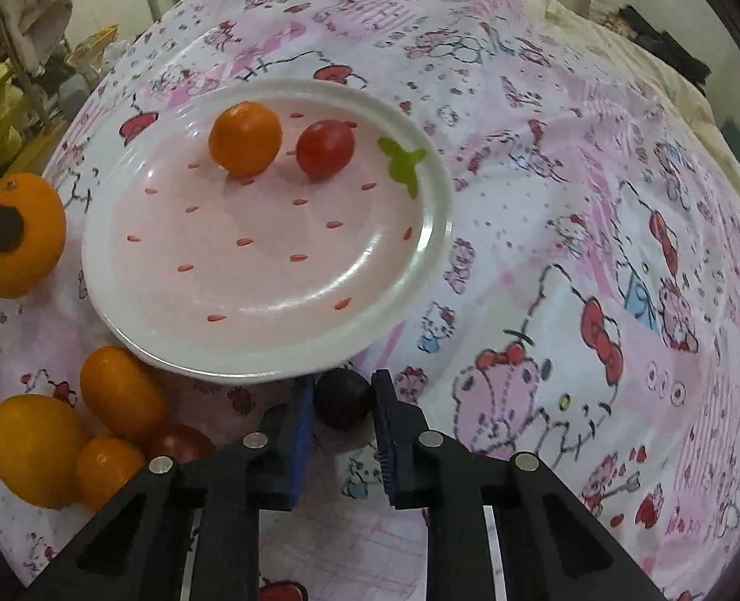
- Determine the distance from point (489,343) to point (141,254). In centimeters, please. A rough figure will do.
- Roughly 18 cm.
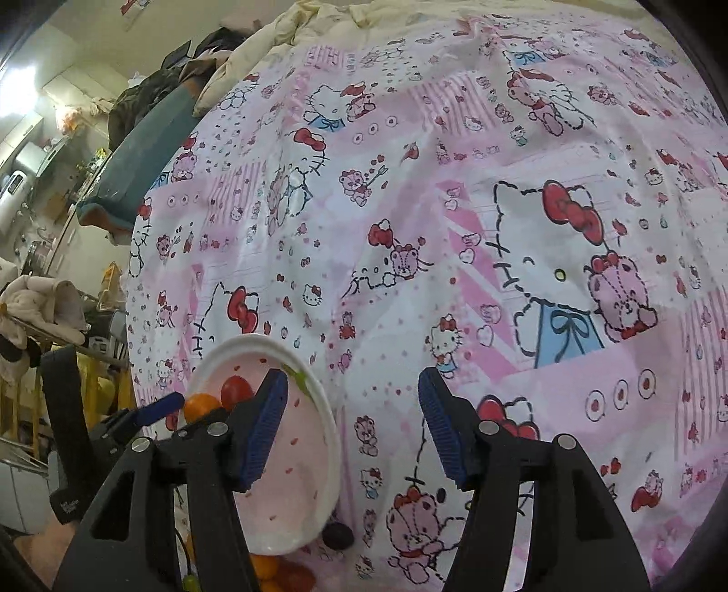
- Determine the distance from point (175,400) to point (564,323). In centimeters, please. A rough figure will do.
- Roughly 33 cm.
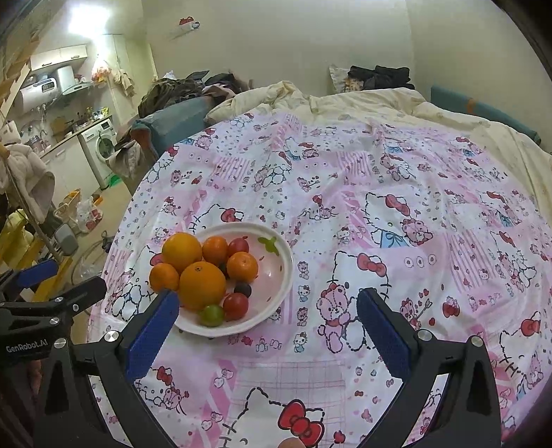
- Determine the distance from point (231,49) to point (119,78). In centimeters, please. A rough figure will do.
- Roughly 195 cm.
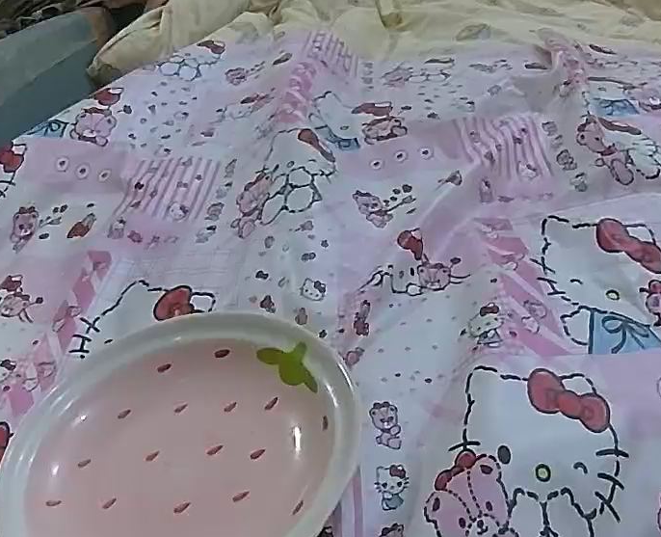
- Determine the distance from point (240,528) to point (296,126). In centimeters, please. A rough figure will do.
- Roughly 38 cm.
